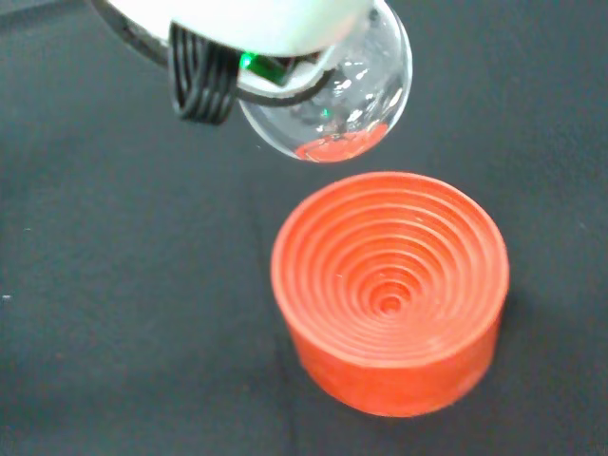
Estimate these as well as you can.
Tell me how far into the scene the spot at (x=267, y=405) sits, measured from the camera. Roughly is fine.
=> about 267 mm
Checking: how far is the spot at (x=36, y=180) from my camera right now? Roughly is fine.
=> about 370 mm
How far does the camera sit from the spot at (x=175, y=334)? Roughly is fine.
=> about 293 mm
From where this photo was taken, how far away is the spot at (x=189, y=226)? Roughly is fine.
=> about 334 mm
